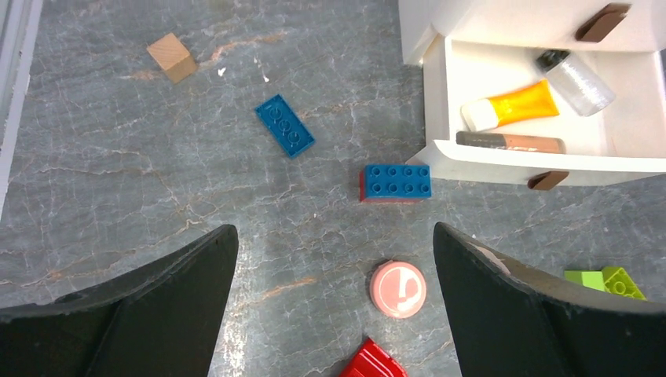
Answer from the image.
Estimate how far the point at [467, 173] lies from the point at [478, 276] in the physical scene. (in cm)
approximately 27.1 centimeters
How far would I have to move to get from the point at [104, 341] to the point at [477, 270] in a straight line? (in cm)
approximately 9.5 centimeters
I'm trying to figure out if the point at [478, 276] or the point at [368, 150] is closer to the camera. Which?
the point at [478, 276]
